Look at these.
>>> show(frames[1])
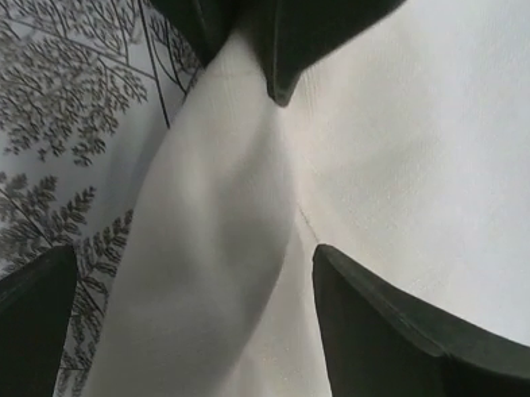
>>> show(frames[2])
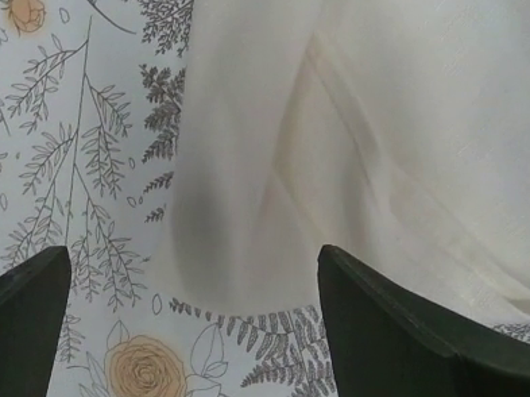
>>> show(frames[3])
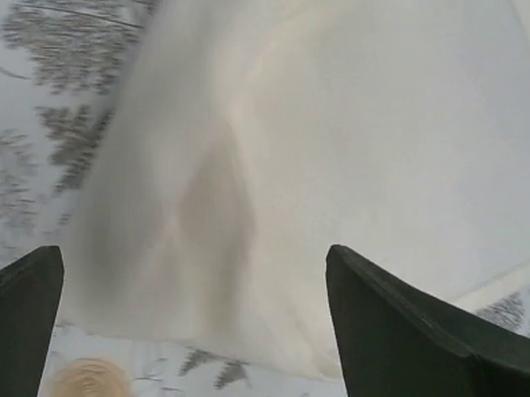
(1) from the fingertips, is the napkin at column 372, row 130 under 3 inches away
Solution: No
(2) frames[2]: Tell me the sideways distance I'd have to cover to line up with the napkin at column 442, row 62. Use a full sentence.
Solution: The side-to-side move that centers the gripper on the napkin at column 442, row 62 is 3.4 inches right.
